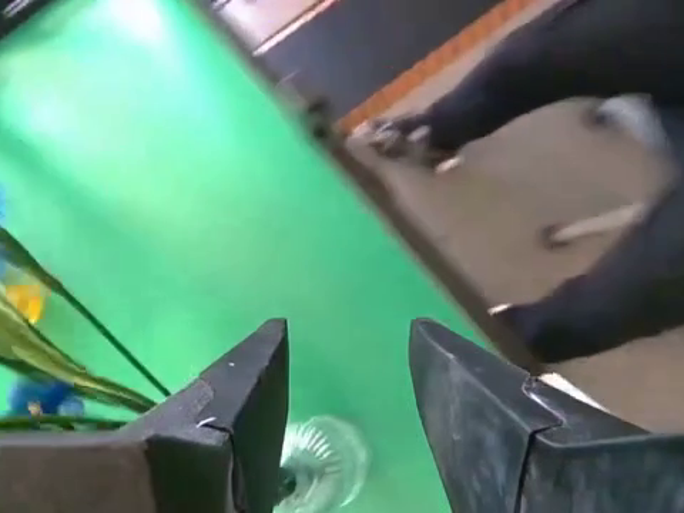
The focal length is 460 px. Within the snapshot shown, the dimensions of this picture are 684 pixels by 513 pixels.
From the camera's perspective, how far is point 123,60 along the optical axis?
552 mm

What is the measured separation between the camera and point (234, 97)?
1.650 ft

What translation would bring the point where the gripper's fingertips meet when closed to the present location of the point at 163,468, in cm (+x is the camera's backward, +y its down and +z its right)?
(7.4, -0.3, -1.6)

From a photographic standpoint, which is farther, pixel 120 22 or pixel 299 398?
pixel 120 22

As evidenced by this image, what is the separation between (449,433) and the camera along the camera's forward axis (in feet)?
0.277

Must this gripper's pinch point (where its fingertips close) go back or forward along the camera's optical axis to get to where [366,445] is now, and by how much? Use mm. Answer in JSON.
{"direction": "forward", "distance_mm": 252}

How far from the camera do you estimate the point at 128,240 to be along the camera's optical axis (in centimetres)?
46.4

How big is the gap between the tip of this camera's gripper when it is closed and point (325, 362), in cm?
28.8

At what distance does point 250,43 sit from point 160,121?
0.138 m

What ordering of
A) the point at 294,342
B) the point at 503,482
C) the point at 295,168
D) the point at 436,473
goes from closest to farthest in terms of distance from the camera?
the point at 503,482
the point at 436,473
the point at 294,342
the point at 295,168

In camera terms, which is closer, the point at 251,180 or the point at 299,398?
the point at 299,398

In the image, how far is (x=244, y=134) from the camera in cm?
48.4

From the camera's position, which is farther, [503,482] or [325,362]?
[325,362]

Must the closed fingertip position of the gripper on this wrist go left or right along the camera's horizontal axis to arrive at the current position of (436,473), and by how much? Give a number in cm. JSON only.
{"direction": "right", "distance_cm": 6.9}

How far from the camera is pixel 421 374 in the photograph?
0.098 meters

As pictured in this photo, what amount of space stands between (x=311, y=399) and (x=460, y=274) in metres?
0.164

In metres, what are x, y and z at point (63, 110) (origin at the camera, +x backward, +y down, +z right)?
(-0.542, -0.180, -0.344)

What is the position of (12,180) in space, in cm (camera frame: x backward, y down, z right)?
(-51.9, -9.1, -39.4)

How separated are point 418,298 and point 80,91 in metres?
0.481

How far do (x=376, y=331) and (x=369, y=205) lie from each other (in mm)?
117

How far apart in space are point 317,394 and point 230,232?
176 mm

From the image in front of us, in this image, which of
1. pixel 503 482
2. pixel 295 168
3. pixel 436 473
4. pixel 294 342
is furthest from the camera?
pixel 295 168

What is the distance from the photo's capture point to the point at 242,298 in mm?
421

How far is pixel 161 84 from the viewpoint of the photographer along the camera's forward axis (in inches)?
20.82

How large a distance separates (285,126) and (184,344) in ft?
0.792

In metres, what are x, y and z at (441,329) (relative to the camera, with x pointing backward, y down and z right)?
(-0.099, 0.015, 0.021)

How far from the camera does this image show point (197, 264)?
44.1 centimetres
